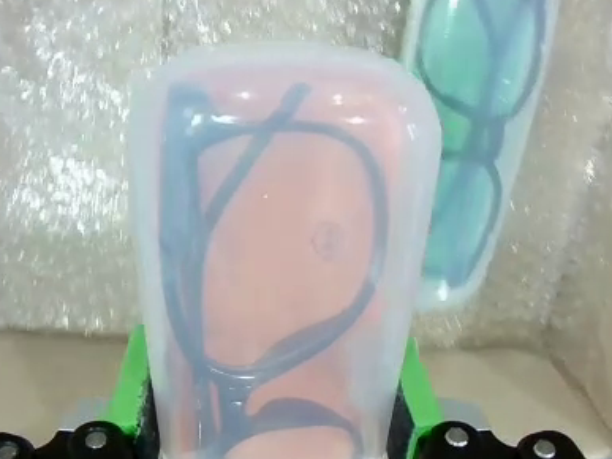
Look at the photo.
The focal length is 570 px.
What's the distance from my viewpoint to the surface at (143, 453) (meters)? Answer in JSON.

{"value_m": 0.11}

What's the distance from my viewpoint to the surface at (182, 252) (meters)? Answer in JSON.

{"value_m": 0.11}

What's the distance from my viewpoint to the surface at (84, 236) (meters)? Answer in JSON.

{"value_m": 0.26}

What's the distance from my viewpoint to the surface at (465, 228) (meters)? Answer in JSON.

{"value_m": 0.24}

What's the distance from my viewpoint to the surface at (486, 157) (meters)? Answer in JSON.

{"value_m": 0.23}

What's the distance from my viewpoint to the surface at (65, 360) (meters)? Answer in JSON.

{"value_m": 0.26}

